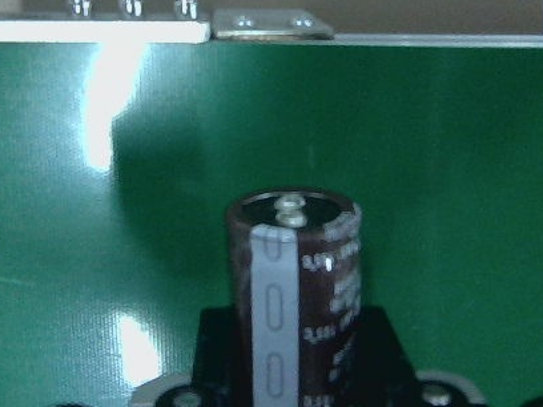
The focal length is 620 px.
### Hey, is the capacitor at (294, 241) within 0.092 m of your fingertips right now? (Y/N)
Y.

